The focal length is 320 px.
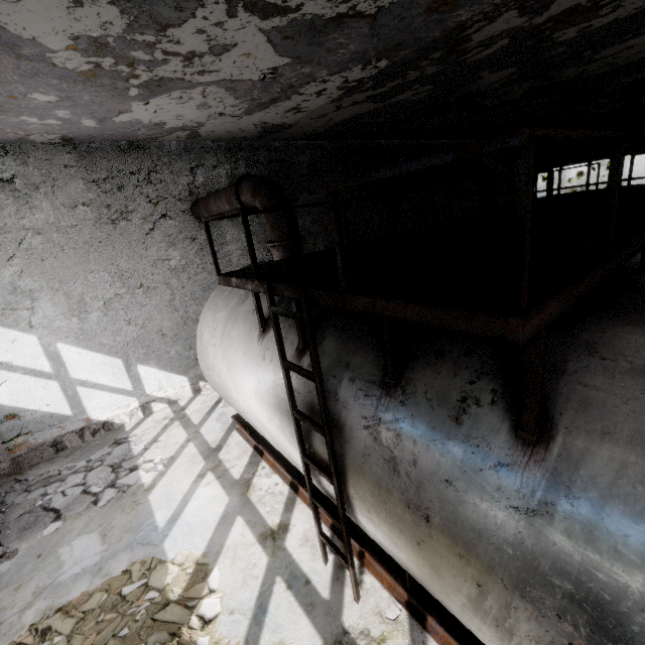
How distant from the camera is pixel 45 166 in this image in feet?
23.0

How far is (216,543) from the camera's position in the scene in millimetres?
5016

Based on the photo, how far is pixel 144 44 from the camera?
409cm

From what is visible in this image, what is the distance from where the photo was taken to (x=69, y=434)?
804cm

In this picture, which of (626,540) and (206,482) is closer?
(626,540)

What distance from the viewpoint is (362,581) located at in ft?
13.8

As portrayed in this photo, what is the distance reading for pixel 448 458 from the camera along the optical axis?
2.32m

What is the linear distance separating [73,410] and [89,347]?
163 cm

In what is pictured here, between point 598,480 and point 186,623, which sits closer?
point 598,480

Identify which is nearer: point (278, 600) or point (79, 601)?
point (278, 600)

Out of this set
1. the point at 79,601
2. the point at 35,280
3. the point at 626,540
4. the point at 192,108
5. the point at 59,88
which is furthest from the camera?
the point at 35,280

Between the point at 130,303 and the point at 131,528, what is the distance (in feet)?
17.1

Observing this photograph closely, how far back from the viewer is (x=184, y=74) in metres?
5.00

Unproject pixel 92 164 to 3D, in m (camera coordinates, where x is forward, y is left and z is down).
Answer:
(7.46, 5.33, -3.65)

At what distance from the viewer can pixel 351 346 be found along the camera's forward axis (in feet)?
11.0

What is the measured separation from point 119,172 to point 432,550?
9.51 metres

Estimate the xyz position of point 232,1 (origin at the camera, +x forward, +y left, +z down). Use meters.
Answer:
(3.57, 1.00, -3.55)

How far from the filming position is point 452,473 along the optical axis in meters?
2.29

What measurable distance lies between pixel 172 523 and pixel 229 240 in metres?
7.24

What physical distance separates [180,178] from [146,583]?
8661 mm

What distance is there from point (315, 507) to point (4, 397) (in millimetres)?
7747

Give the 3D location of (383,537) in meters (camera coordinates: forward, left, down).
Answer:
(3.04, -0.57, 2.03)

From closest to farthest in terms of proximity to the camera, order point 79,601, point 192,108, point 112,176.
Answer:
1. point 79,601
2. point 192,108
3. point 112,176
